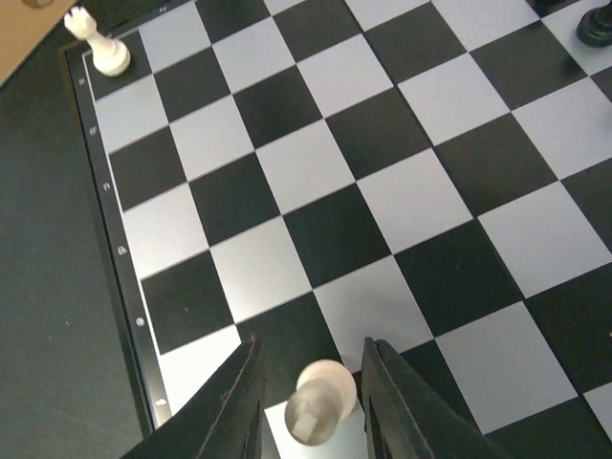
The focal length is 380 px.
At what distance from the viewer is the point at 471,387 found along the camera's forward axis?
0.119m

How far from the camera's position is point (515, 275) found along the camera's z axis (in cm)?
12.6

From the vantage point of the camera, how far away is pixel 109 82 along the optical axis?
182 millimetres

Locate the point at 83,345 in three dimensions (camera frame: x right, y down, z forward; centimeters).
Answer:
(-9.7, 5.1, 16.5)

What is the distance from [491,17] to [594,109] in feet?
0.182

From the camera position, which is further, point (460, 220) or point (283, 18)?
point (283, 18)

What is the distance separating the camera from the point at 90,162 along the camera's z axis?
0.172 meters

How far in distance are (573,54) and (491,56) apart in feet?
0.095

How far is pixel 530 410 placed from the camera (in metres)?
0.115

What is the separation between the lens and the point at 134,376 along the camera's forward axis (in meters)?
0.140

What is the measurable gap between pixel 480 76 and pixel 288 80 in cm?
7.9

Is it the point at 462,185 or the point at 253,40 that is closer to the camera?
the point at 462,185

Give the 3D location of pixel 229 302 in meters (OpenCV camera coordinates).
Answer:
(-0.027, 0.027, 0.141)

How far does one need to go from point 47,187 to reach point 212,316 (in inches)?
4.87

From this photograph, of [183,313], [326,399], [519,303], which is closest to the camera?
[326,399]

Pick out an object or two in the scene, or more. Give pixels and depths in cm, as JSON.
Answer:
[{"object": "board", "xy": [325, 163], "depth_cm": 14.9}, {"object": "cream-white rook", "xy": [103, 46], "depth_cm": 17.2}, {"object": "cream pawn", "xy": [320, 403], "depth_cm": 9.3}]

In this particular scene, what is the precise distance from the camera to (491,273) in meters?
0.127

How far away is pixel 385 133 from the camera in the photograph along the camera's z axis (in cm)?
14.8
